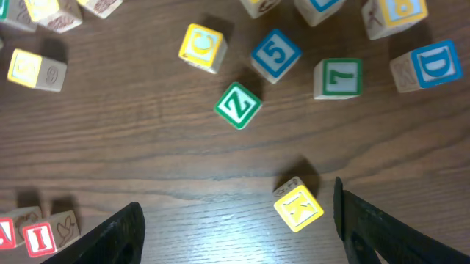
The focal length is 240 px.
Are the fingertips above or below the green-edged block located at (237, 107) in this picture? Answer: In the picture, the fingertips are below the green-edged block located at (237, 107).
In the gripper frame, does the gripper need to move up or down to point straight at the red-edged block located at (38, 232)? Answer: It's down.
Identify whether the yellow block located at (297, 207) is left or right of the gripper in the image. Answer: Right, judging by the image.
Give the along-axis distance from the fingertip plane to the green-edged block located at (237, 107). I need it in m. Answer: About 0.116 m, forward only.
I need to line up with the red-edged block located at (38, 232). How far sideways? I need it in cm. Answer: Maybe 18.4 cm left.
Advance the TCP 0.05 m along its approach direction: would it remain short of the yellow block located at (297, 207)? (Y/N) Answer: Y
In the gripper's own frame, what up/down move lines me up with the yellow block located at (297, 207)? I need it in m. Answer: Shift 0.067 m down.
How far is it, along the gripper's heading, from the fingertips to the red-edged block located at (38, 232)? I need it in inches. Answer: Something like 3.5 in.
